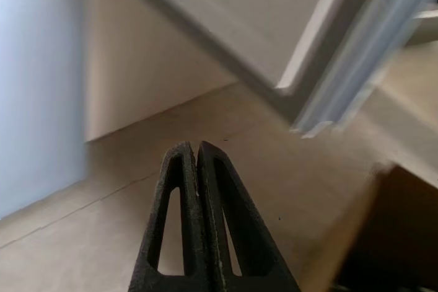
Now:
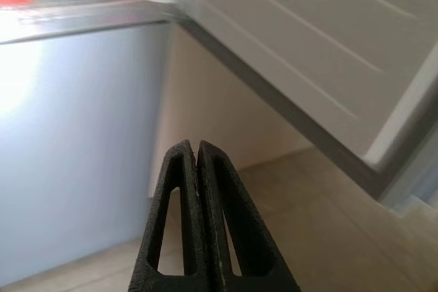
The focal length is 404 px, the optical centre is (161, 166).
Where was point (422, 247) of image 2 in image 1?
[345, 165]
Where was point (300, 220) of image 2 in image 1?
[236, 150]
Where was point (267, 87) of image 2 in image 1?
[187, 20]
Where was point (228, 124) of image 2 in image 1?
[160, 60]
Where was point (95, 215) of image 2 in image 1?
[33, 164]
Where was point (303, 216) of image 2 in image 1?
[239, 146]
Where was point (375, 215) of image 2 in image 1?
[304, 140]
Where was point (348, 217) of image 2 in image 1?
[280, 144]
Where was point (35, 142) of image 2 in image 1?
out of view
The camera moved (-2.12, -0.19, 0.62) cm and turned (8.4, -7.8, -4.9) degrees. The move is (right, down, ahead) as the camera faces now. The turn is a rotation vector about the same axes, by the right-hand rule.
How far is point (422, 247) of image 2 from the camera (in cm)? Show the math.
Same point in image 1: (345, 165)
Lens distortion: small
With the camera's turn undone = (345, 165) rotated by (-8.4, 7.8, 4.9) degrees = (416, 247)
Parallax in x = 416 - 422 = -6 px, too small to triangulate
Estimated depth ~ 142.5 cm
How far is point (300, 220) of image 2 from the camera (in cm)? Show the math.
Same point in image 1: (236, 150)
Lens distortion: small
With the camera's turn undone = (236, 150) rotated by (-8.4, 7.8, 4.9) degrees = (294, 219)
Parallax in x = 294 - 300 = -6 px, too small to triangulate
Estimated depth ~ 145.0 cm
